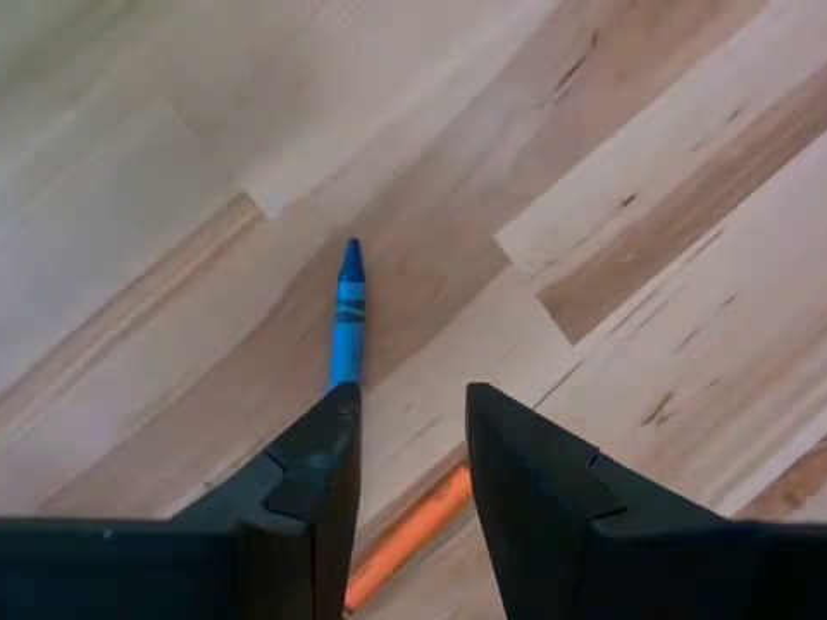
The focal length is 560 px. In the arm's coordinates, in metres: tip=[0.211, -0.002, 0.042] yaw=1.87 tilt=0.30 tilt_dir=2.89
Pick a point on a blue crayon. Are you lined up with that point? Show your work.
Blue crayon: pixel (350, 319)
Going straight down, the gripper lands at: (374, 361)
Gap right in the picture ~ -0.007 m
Gap up in the picture ~ 0.013 m
Picture right, in the arm's axes = (cos(yaw), sin(yaw)) = (cos(1.87), sin(1.87)) = (-0.295, 0.956)
Picture up, in the arm's axes = (-sin(yaw), cos(yaw)) = (-0.956, -0.295)
Move = gap right * picture right + gap up * picture up = -0.007 * (-0.295, 0.956) + 0.013 * (-0.956, -0.295) = (-0.010, -0.011) m
Target = tip + move = (0.211, -0.002) + (-0.010, -0.011) = (0.201, -0.013) m
Length of the move = sqrt((-0.010)**2 + (-0.011)**2) = 0.015 m
Lined up (within 0.02 m)? 0.015 < 0.02, so yes
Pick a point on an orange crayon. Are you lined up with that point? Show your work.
Orange crayon: pixel (407, 534)
Going straight down, the gripper lands at: (374, 361)
Gap right in the picture ~ 0.011 m
Gap up in the picture ~ -0.056 m
Picture right, in the arm's axes = (cos(yaw), sin(yaw)) = (cos(1.87), sin(1.87)) = (-0.295, 0.956)
Picture up, in the arm's axes = (-sin(yaw), cos(yaw)) = (-0.956, -0.295)
Move = gap right * picture right + gap up * picture up = 0.011 * (-0.295, 0.956) + (-0.056) * (-0.956, -0.295) = (0.050, 0.027) m
Target = tip + move = (0.211, -0.002) + (0.050, 0.027) = (0.261, 0.025) m
Length of the move = sqrt(0.050**2 + 0.027**2) = 0.057 m
Lined up (within 0.02 m)? 0.057 >= 0.02, so no
